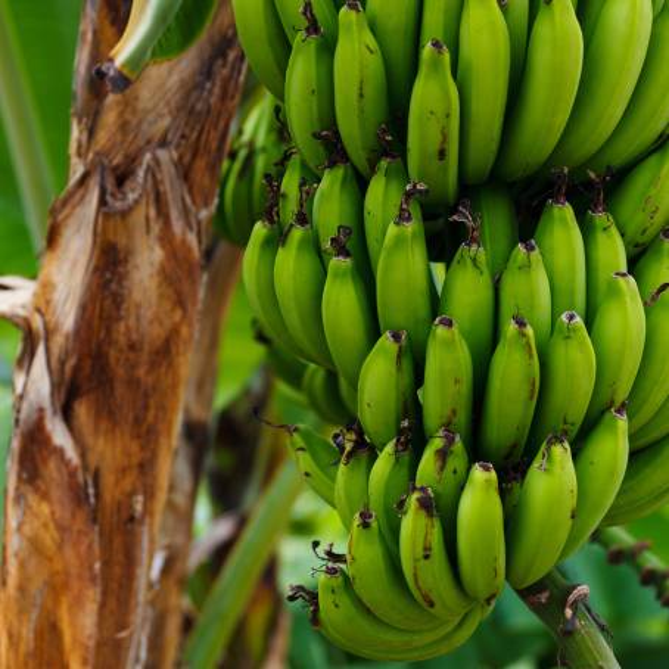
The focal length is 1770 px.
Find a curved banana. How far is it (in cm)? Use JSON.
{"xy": [435, 127], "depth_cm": 123.4}
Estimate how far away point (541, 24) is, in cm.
122.7
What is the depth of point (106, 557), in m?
1.532
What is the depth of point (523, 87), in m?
1.257
